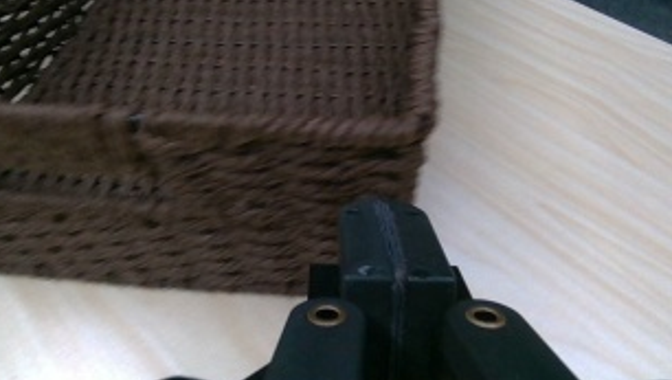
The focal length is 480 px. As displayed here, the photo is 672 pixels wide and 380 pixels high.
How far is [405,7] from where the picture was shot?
14.02 inches

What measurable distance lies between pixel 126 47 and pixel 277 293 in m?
0.225

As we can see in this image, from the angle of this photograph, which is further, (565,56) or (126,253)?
(565,56)

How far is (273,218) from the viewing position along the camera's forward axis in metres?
0.180

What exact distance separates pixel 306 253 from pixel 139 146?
8.2cm

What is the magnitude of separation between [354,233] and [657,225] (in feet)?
0.770

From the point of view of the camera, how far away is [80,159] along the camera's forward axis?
6.30 inches

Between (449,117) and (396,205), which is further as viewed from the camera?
(449,117)

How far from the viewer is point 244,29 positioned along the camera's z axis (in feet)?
1.149

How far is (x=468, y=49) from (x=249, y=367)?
0.857ft

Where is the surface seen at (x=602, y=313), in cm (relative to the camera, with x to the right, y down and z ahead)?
(12.8, 5.9, 22.8)

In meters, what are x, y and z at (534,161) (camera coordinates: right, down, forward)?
(0.117, -0.017, 0.283)

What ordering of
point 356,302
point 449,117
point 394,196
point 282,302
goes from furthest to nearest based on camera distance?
point 449,117
point 282,302
point 394,196
point 356,302

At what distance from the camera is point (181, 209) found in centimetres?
18.1

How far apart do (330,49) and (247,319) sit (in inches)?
7.76

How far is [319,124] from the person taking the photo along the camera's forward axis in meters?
0.140

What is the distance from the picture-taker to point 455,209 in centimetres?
26.5

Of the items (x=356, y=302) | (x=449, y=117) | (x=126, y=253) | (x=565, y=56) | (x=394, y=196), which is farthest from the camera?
(x=565, y=56)

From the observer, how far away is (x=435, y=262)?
0.270 ft

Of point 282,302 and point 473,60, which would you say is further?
point 473,60

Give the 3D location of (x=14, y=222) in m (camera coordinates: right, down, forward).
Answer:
(-0.137, 0.014, 0.200)

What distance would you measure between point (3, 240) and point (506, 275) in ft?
0.785

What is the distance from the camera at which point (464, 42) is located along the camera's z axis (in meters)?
0.351
